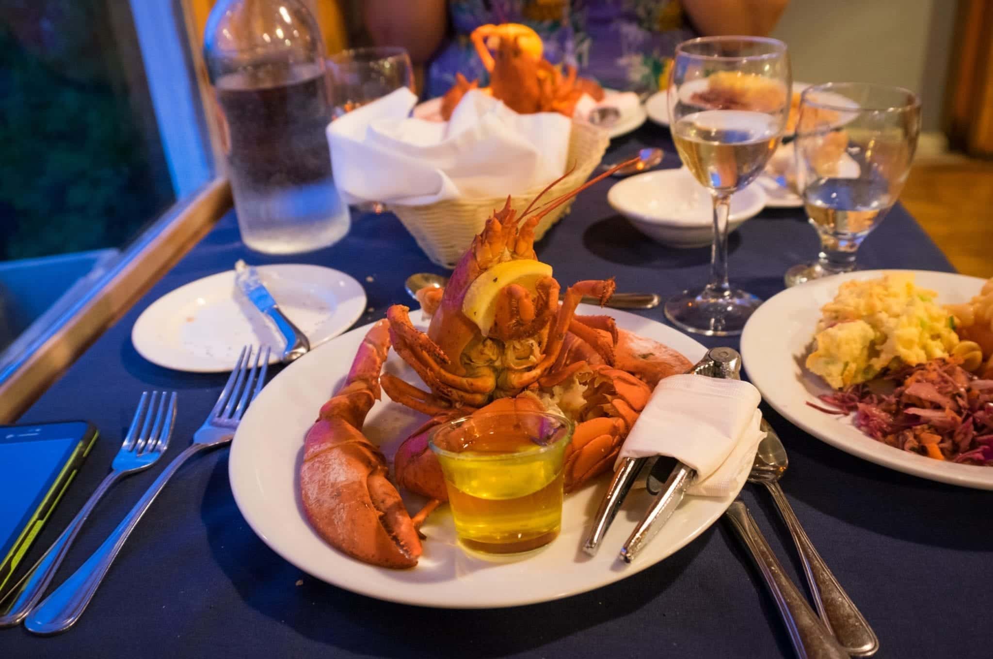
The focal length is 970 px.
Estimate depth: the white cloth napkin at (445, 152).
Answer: 69.3 cm
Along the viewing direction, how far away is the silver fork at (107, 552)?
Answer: 47.5 cm
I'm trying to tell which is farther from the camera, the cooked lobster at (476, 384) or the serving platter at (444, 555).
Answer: The cooked lobster
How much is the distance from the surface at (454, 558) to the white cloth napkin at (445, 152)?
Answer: 34.2 cm
